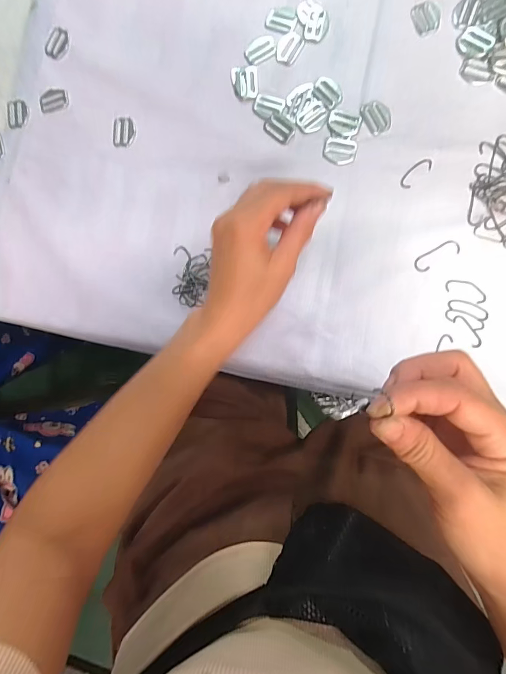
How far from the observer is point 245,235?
0.249 m

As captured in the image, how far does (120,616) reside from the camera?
1.129ft

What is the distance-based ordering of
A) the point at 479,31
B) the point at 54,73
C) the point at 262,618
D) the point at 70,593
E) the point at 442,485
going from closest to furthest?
the point at 442,485 → the point at 70,593 → the point at 262,618 → the point at 479,31 → the point at 54,73

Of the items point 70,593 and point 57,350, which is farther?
point 57,350

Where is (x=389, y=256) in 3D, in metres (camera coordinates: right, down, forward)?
(0.133, -0.079, 0.359)

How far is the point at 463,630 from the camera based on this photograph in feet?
0.810

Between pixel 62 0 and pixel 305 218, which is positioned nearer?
pixel 305 218

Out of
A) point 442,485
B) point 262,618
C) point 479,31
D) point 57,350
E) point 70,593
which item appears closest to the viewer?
point 442,485

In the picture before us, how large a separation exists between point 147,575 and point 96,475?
0.576ft

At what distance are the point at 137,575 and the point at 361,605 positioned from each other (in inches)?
8.55

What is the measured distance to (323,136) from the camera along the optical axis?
37.5cm

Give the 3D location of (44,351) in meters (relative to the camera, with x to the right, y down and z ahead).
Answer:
(-0.407, 0.028, 0.713)

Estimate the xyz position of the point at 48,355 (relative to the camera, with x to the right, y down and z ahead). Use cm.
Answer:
(-40.3, 3.6, 72.1)

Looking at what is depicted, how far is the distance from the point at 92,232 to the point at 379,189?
29.9 cm

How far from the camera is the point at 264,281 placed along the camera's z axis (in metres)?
0.261

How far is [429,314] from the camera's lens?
0.351m

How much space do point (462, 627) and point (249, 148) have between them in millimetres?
440

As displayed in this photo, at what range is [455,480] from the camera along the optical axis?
0.173 m

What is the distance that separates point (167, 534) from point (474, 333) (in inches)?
14.20

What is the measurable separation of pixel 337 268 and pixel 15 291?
0.344 meters

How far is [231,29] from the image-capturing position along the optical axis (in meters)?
0.392

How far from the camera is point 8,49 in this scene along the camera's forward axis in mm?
414
